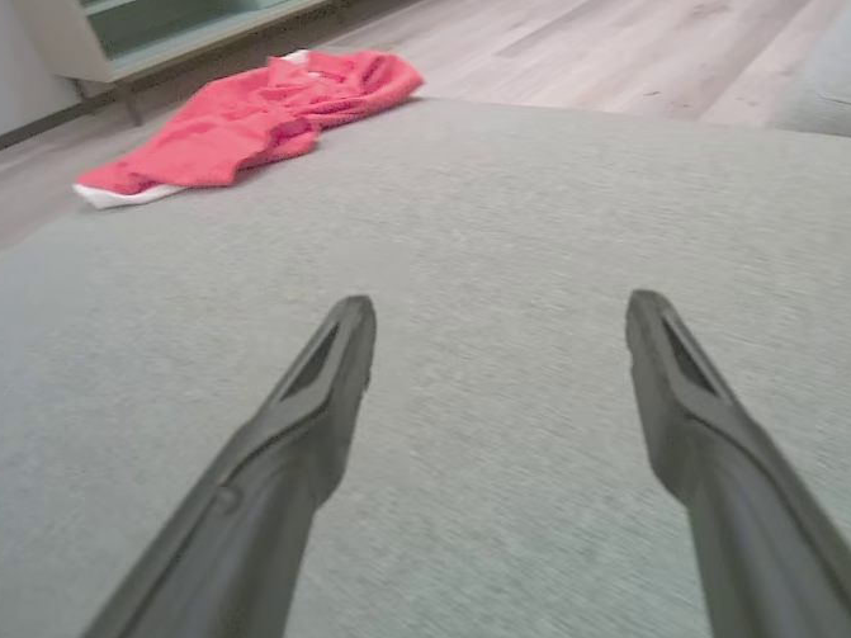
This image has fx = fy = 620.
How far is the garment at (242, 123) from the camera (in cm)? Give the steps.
Actual size ≈ 28.0 cm
Opposite edges: (78, 193), (398, 58)
Apparent size = √((398 - 78)² + (193 - 58)²) = 347 px
Depth = focal length · actual size / apparent size = 620 · 28.0 / 347 = 50.0 cm
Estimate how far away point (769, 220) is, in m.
0.288
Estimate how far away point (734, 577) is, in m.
0.064
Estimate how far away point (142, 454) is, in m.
0.248
